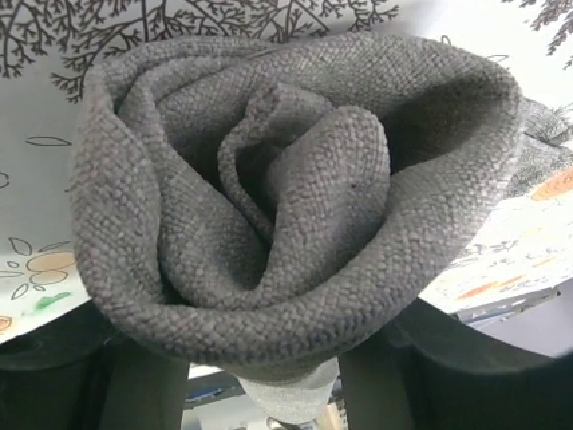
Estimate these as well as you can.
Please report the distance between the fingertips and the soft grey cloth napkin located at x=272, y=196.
about 2.4 inches
